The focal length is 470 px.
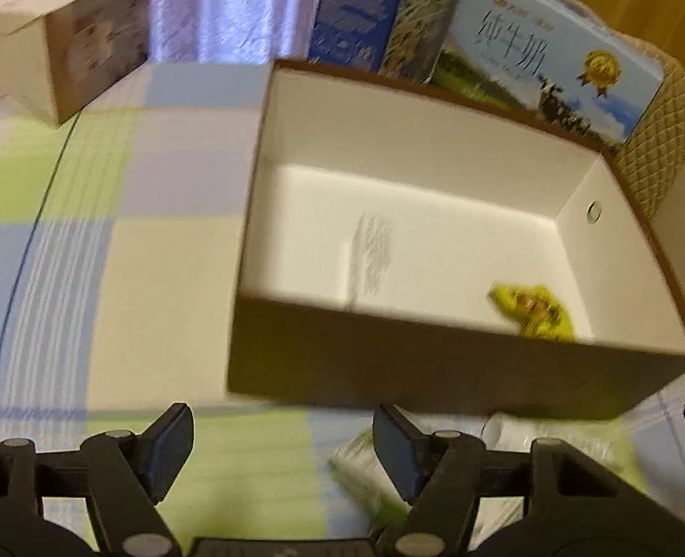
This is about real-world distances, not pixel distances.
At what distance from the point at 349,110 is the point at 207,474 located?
1.038ft

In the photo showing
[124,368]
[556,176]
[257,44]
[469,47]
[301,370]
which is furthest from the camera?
[257,44]

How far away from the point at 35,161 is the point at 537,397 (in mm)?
483

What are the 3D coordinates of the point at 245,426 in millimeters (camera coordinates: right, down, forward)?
(-62, 96, 286)

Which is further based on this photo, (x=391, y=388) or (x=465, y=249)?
(x=465, y=249)

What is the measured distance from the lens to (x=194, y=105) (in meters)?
0.479

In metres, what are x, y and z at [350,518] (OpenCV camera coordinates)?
(0.008, 0.150, 0.266)

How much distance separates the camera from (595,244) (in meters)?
0.429

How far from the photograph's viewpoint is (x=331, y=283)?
0.372m

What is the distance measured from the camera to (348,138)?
1.380 ft

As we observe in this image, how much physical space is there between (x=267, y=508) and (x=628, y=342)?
33.5cm

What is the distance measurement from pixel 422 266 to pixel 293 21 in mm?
1233

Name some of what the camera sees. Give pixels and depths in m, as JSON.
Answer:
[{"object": "blurred packets", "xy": [363, 466], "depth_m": 0.253}, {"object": "table", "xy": [48, 304], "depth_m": 0.294}]

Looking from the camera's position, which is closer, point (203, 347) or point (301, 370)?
point (301, 370)

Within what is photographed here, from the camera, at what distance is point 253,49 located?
1360 millimetres

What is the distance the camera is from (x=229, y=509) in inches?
9.87

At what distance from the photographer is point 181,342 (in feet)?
1.014

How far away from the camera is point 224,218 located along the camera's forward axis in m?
0.388
